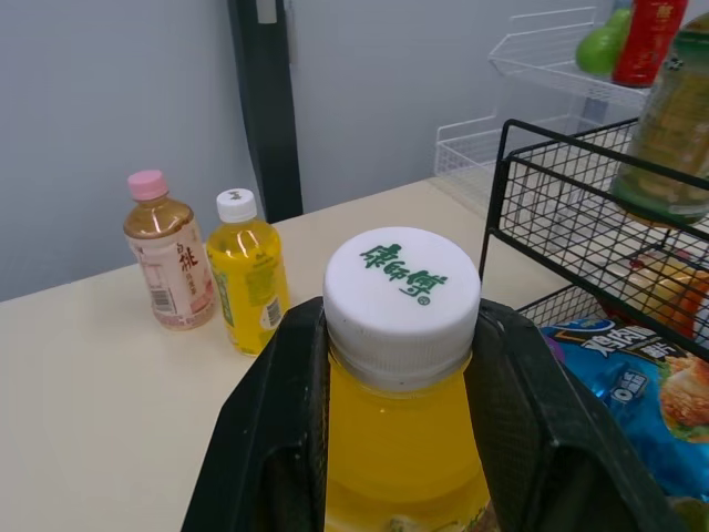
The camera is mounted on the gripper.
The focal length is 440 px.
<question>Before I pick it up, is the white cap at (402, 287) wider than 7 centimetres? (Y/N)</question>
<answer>N</answer>
